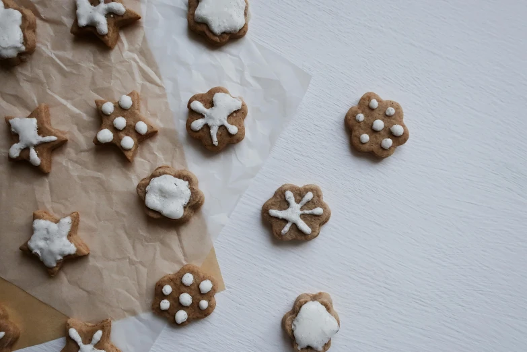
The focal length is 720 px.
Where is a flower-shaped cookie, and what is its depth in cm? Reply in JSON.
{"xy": [296, 212], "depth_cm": 52.6}
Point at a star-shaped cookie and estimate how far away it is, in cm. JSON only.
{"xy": [123, 124], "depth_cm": 52.0}
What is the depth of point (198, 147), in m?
0.537
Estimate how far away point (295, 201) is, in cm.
53.0
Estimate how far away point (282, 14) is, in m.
0.543
